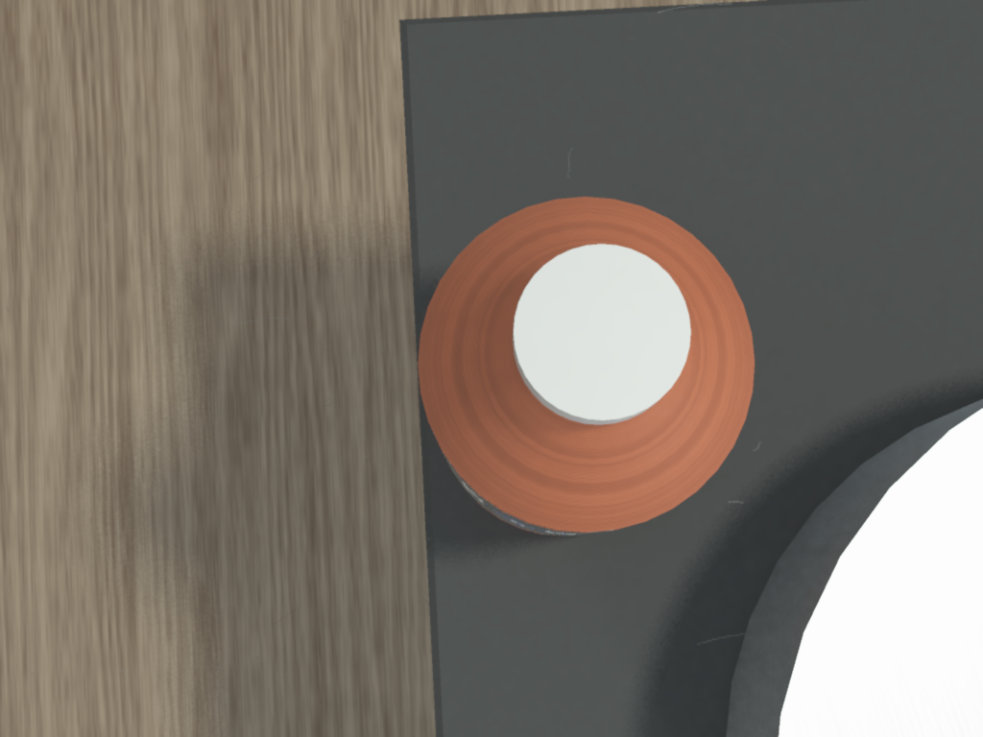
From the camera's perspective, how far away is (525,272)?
1.271ft

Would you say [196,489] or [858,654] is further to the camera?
[196,489]

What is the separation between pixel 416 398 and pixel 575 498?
918 mm

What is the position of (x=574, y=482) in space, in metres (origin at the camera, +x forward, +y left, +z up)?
(0.394, -0.016, -0.021)

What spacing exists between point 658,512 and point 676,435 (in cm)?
2.5

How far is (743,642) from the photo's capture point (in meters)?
0.543

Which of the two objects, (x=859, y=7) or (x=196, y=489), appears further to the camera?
(x=196, y=489)

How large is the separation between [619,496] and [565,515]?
0.012 m

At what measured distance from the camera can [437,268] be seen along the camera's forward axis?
1.816ft

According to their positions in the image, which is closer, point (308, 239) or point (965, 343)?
point (965, 343)

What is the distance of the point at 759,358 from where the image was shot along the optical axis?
1.810 ft

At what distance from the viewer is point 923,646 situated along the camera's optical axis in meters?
0.540

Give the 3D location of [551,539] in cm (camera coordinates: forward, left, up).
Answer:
(54.7, -1.6, -4.5)

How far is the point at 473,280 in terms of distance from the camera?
1.319 ft

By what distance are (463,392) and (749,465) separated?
170 millimetres

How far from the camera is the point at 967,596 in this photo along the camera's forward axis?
541mm

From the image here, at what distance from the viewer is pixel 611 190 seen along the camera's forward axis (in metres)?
0.555
